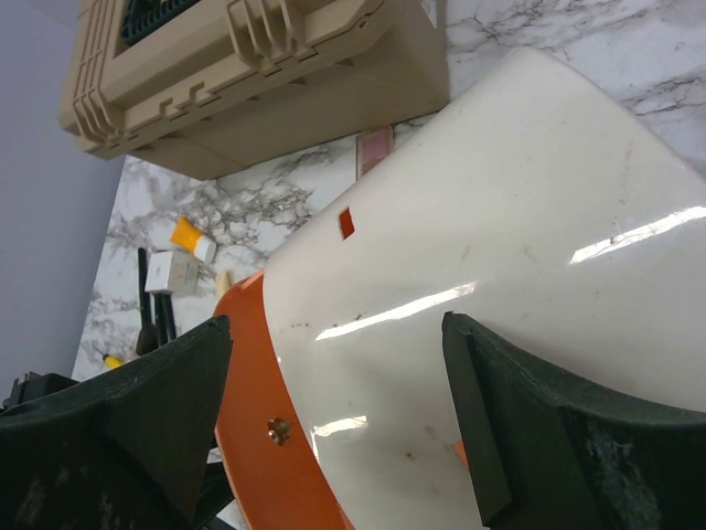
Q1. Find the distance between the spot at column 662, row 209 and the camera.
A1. 126 millimeters.

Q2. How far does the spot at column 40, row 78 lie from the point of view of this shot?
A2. 776 millimeters.

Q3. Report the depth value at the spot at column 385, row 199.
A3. 189 millimeters.

